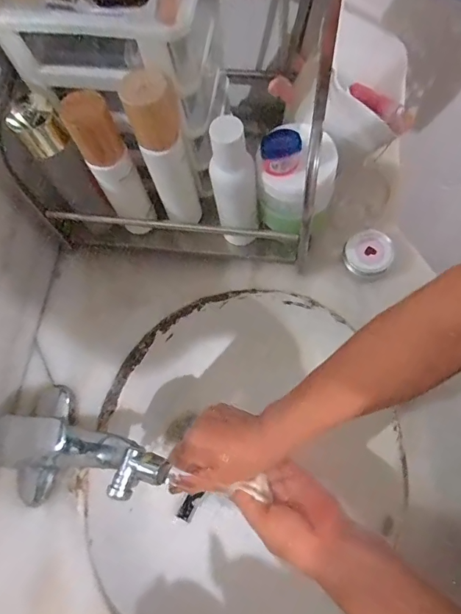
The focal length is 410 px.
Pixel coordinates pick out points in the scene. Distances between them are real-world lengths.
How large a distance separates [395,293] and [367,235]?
0.247 ft

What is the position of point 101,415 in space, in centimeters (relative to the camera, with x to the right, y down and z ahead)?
(-15.0, 12.9, 48.0)

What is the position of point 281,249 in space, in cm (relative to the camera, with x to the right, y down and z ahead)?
(5.9, -6.4, 47.6)

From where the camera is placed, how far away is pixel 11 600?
1.298 ft

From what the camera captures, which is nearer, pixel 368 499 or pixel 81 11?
pixel 81 11

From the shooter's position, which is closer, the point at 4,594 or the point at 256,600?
the point at 4,594

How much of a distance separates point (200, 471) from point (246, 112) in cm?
45.1

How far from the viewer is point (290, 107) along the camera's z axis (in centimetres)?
46.3

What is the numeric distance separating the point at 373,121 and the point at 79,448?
16.98 inches

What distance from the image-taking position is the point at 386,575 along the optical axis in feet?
0.994

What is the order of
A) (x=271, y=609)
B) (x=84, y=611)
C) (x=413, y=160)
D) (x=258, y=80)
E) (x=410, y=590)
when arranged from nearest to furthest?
(x=410, y=590)
(x=84, y=611)
(x=271, y=609)
(x=258, y=80)
(x=413, y=160)

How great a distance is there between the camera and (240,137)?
355 mm

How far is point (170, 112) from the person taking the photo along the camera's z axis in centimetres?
37.9

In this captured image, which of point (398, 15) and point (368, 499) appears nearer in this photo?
point (398, 15)

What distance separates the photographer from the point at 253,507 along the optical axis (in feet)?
1.233

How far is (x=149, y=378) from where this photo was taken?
0.573 m

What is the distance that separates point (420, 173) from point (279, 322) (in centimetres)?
31.9

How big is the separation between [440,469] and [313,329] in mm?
225

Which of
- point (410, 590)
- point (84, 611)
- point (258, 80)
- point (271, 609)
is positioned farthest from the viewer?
point (258, 80)

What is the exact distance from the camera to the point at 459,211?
0.662 meters

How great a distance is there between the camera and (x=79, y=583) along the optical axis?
0.408m

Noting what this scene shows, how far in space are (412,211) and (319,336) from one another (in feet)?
1.005

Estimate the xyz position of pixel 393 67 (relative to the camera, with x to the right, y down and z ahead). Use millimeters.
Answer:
(177, -255, 460)
